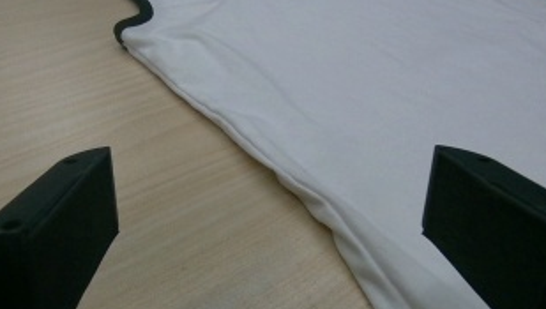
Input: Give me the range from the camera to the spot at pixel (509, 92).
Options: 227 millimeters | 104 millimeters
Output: 227 millimeters
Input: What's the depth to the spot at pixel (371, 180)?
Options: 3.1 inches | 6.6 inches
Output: 6.6 inches
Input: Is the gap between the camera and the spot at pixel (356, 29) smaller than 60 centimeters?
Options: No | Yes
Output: Yes
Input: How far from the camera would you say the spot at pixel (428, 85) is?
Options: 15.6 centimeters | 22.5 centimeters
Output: 22.5 centimeters
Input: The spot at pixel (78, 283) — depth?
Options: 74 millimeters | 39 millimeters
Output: 74 millimeters
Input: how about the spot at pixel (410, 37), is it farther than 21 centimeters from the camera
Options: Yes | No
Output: Yes
